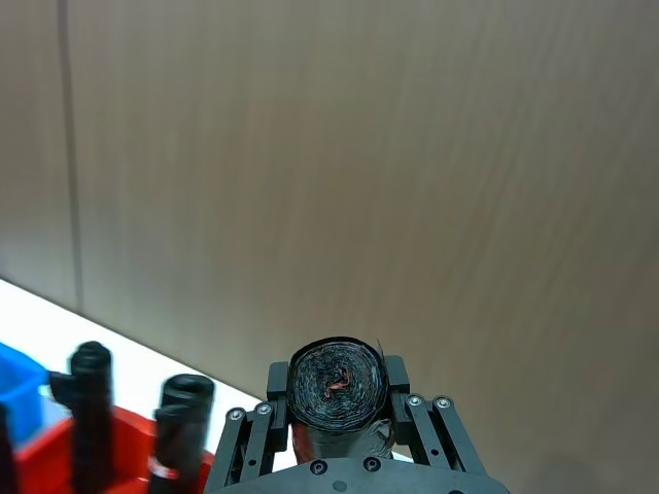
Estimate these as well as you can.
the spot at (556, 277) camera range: 37.3 centimetres
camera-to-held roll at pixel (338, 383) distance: 14.3 centimetres
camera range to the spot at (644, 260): 34.2 centimetres
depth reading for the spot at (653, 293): 34.7 centimetres
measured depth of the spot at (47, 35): 50.8 centimetres
